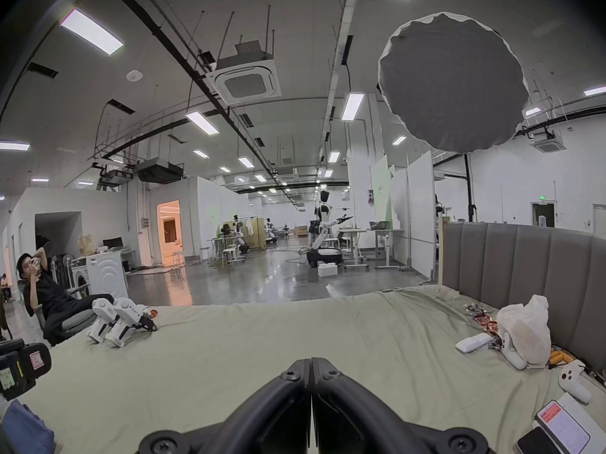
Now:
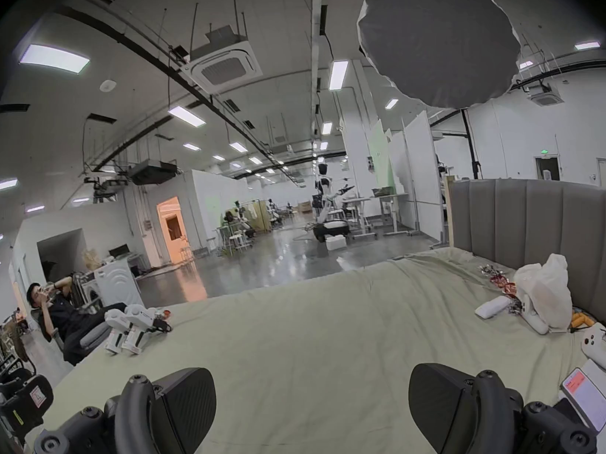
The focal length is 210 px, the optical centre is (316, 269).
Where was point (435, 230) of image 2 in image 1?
[426, 268]
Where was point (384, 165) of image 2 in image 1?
[383, 200]
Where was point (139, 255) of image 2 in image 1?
[132, 251]
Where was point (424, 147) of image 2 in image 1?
[424, 185]
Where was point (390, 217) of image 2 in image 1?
[383, 251]
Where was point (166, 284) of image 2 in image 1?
[153, 285]
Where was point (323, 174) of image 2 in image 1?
[323, 201]
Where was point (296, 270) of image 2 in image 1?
[284, 292]
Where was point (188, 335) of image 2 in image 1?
[173, 337]
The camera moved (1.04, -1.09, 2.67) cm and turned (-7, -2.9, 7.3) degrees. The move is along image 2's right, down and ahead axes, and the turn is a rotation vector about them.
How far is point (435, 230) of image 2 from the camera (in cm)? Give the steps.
Same point in image 1: (426, 268)
Lens distortion: too large to triangulate
Estimated depth ≈ 252.2 cm
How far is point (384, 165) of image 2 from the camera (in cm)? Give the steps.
Same point in image 1: (383, 200)
Lens distortion: too large to triangulate
Estimated depth ≈ 340.5 cm
